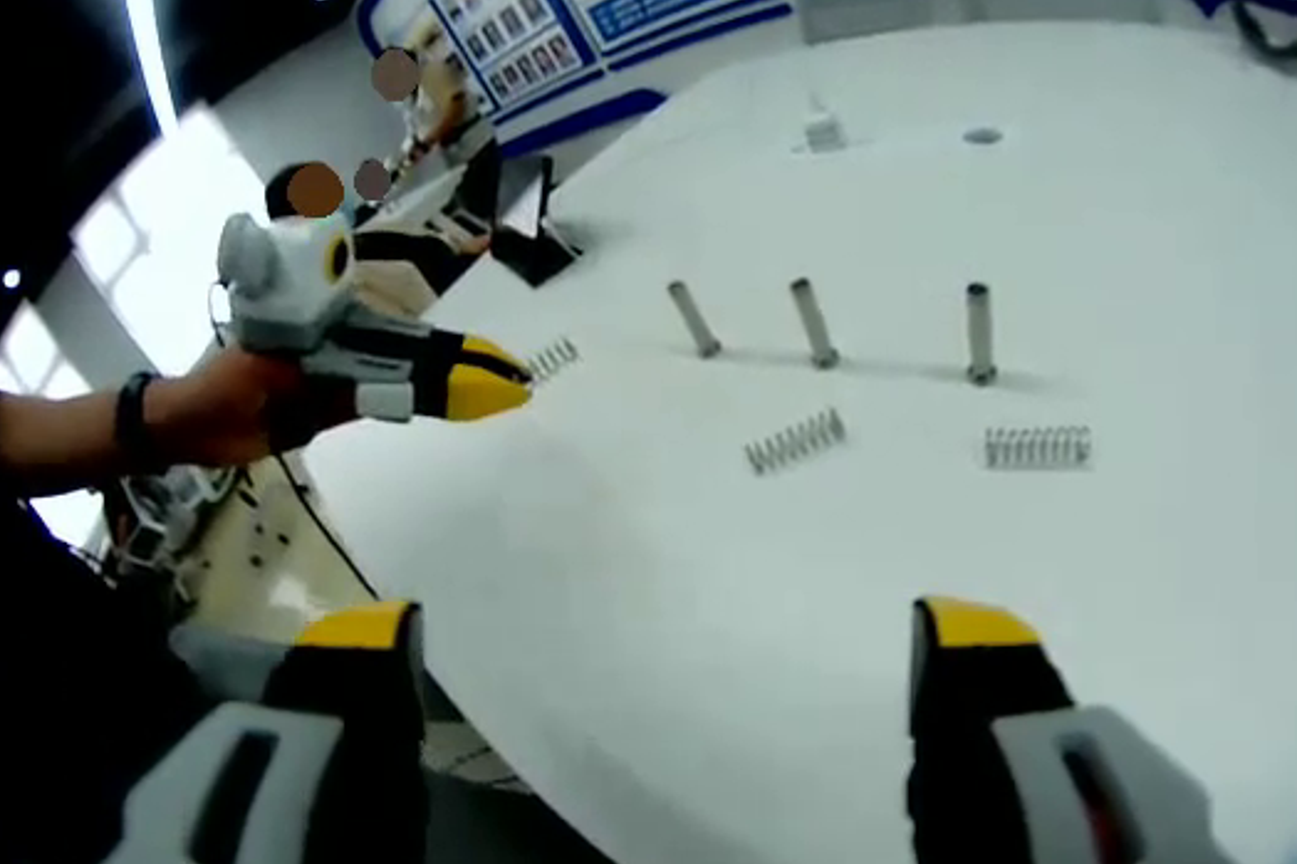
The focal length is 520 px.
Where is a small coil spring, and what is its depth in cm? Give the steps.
Location: (823, 429)
Edges: (751, 462), (842, 422)
Size in the image = √((842 - 751)² + (462 - 422)²) = 99 px
Actual size ≈ 5.2 cm
Depth = focal length · actual size / size in the image = 520 · 5.2 / 99 = 27.3 cm
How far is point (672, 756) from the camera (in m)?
0.17
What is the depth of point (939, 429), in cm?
23.0
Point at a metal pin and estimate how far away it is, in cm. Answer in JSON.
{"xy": [696, 325], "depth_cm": 33.7}
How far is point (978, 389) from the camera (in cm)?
23.4
